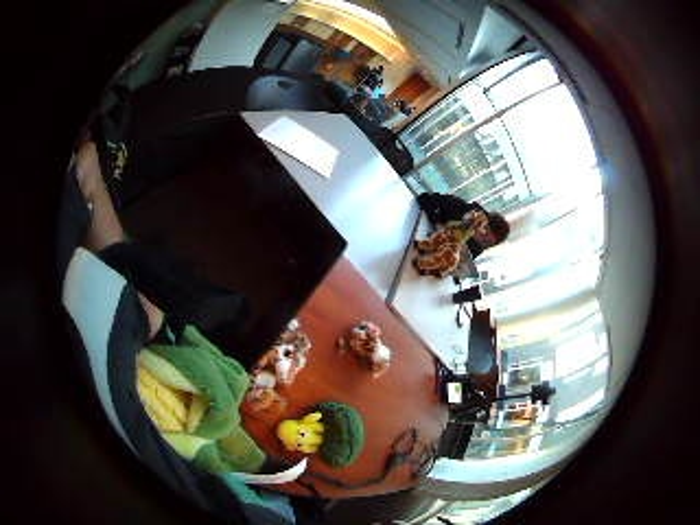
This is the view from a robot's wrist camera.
camera range to pixel x=434, y=313: 25.9 inches
further back: pixel x=254, y=237 or pixel x=355, y=292: pixel x=355, y=292
nearer item, pixel x=436, y=289 vs pixel x=377, y=372: pixel x=377, y=372
more remote of pixel x=394, y=346 and pixel x=414, y=263: pixel x=414, y=263
